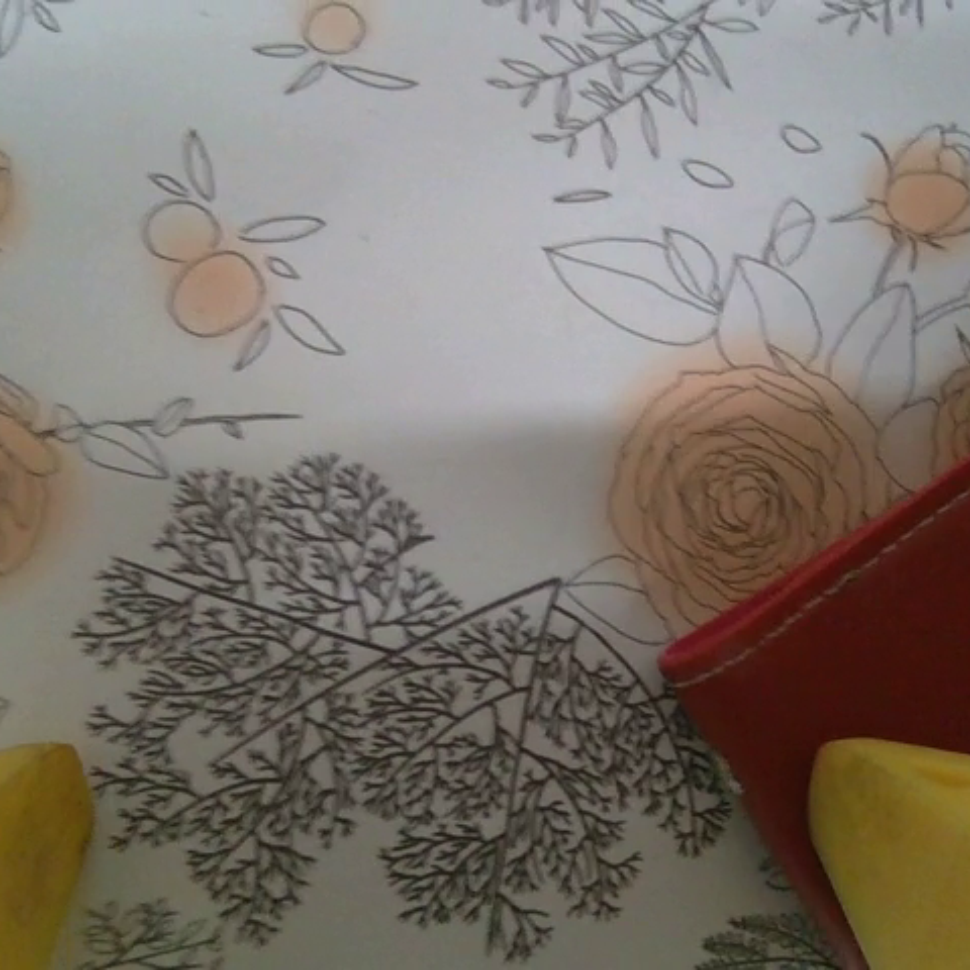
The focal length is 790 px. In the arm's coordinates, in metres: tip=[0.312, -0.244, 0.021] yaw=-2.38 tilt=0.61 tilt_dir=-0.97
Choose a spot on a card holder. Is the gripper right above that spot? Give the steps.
Card holder: pixel (960, 625)
Going straight down, the gripper lands at: (469, 761)
Offset right in the image ≈ 0.061 m
Offset up in the image ≈ 0.016 m
Image right, in the arm's axes = (cos(yaw), sin(yaw)) = (cos(-2.38), sin(-2.38)) = (-0.724, -0.690)
Image up, in the arm's axes = (-sin(yaw), cos(yaw)) = (0.690, -0.724)
Move = offset right × image right + offset up × image up = 0.061 × (-0.724, -0.690) + 0.016 × (0.690, -0.724) = (-0.033, -0.054) m
Target = tip + move = (0.312, -0.244) + (-0.033, -0.054) = (0.279, -0.298) m
Length of the move = √((-0.033)² + (-0.054)²) = 0.063 m
Lined up (within 0.02 m)? 0.063 ≥ 0.02, so no
